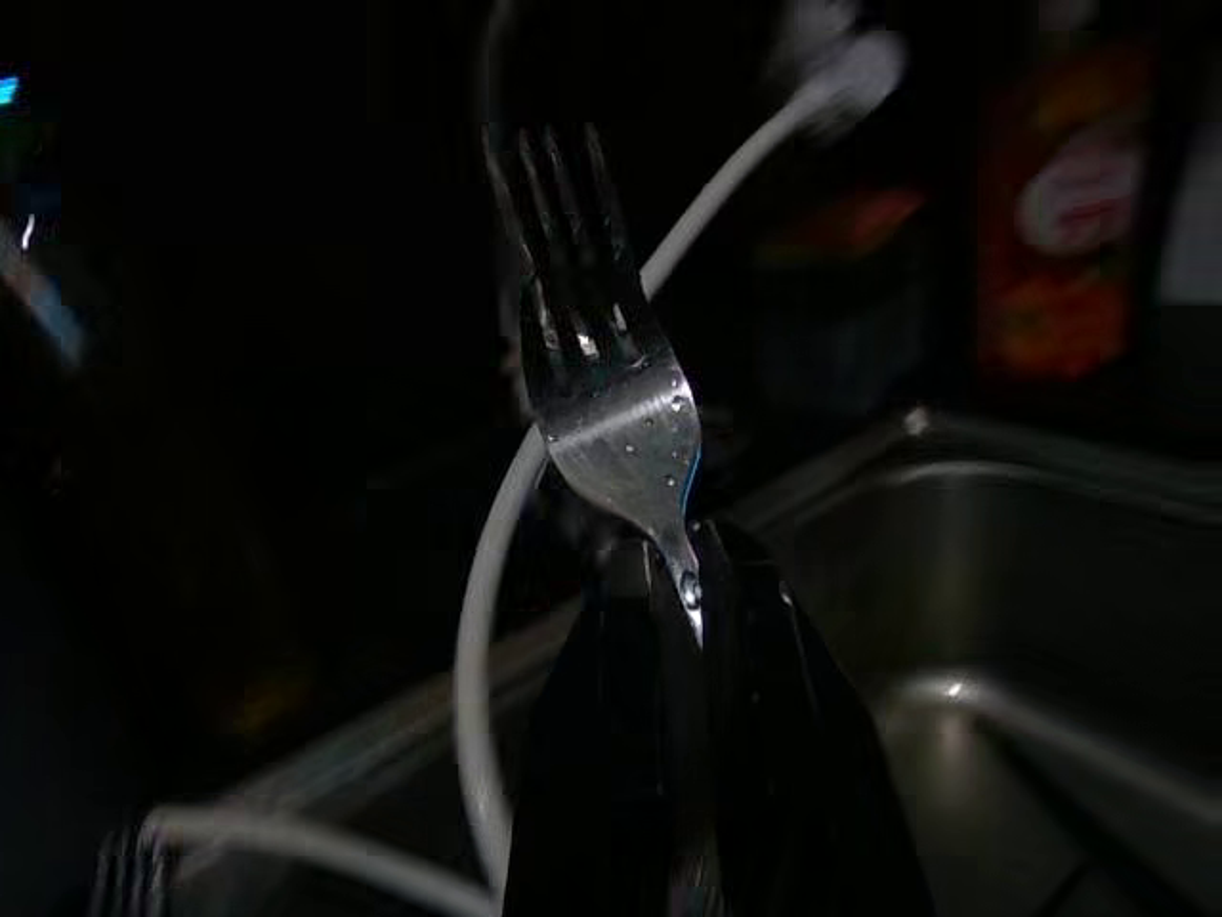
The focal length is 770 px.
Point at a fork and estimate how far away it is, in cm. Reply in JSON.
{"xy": [613, 402], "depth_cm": 11.5}
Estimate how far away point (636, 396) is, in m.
0.12
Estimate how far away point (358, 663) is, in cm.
38.7
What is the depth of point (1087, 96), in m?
0.45
